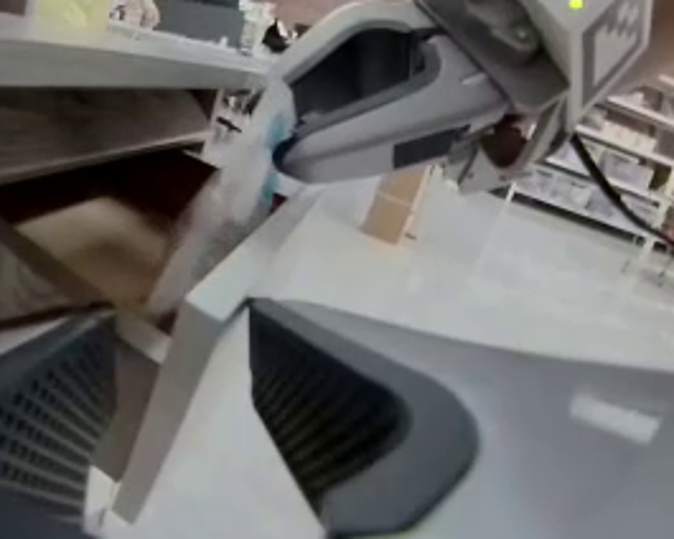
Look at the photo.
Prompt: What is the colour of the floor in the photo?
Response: White or light grey

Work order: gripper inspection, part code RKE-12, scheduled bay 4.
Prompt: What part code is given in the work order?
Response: RKE-12

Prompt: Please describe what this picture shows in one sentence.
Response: A robotic gripper holds a translucent, crinkled item beside an open drawer, with stocked shelves visible in the background.

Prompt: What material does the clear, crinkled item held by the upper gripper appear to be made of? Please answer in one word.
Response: Plastic

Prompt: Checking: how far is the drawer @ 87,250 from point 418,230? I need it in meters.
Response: roughly 2.497 metres

